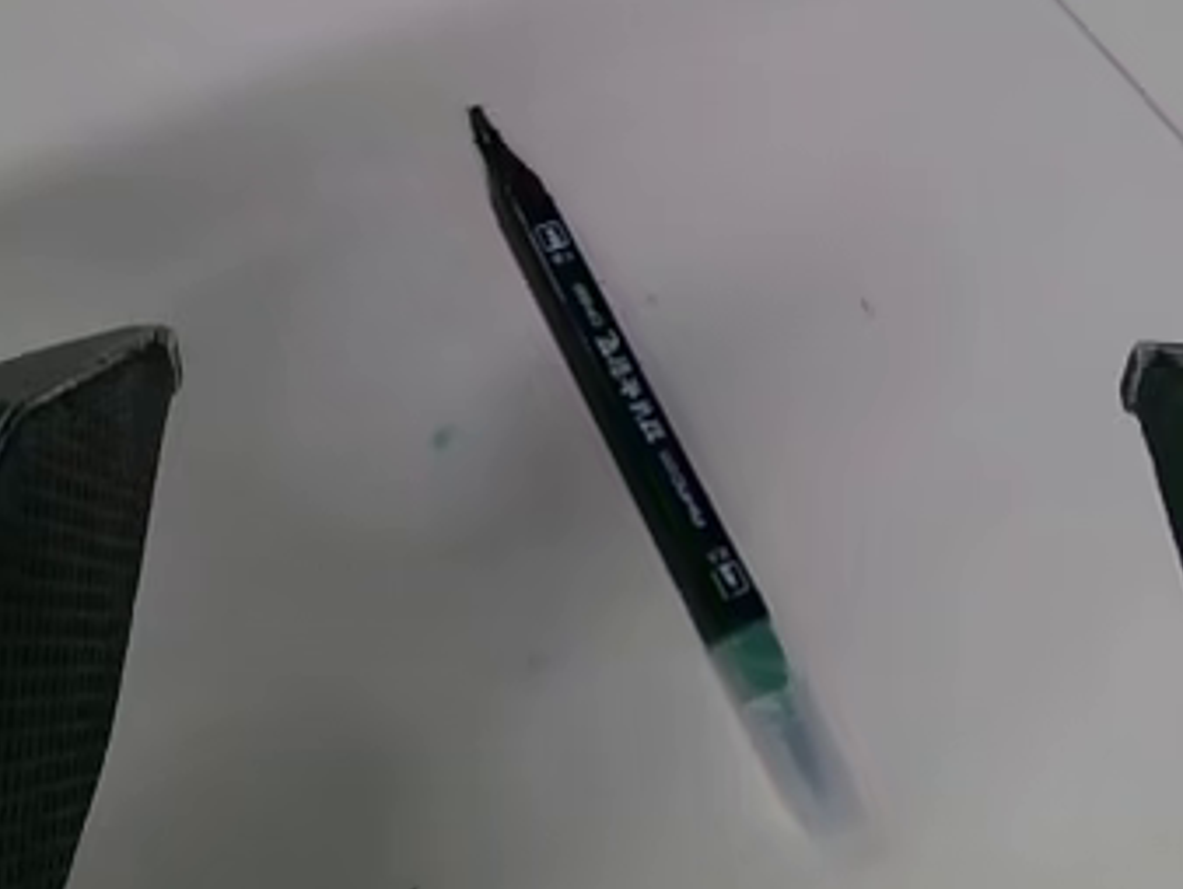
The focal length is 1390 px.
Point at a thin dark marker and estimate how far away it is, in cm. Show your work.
Position in the image: (628, 421)
Endpoints: (484, 109), (828, 817)
Apparent span = sqrt((828 - 484)^2 + (817 - 109)^2) = 787 px
True span: about 13.9 cm
Distance from the camera = focal length * true span / apparent span = 1390 * 13.9 / 787 = 24.6 cm
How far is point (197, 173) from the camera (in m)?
0.241
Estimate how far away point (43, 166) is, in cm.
23.2
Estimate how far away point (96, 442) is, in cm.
8.7
